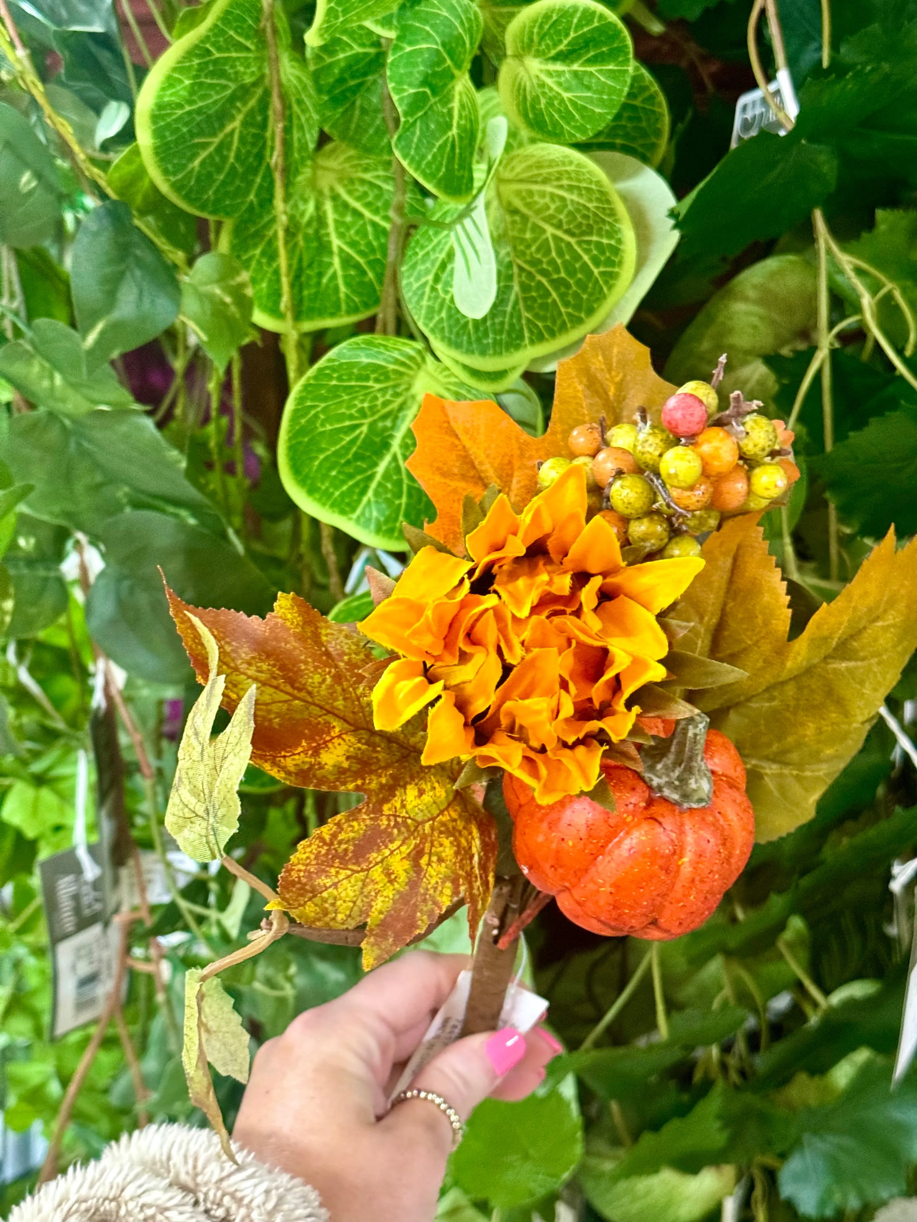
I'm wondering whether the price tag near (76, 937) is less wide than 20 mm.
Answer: no
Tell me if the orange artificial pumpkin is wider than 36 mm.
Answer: yes
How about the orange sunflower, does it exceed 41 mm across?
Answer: yes
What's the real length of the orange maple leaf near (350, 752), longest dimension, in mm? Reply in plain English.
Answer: Roughly 117 mm at its longest.
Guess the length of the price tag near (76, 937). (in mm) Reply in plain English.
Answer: 89 mm end to end.
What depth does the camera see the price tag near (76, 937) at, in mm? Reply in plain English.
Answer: I'd say 543 mm.
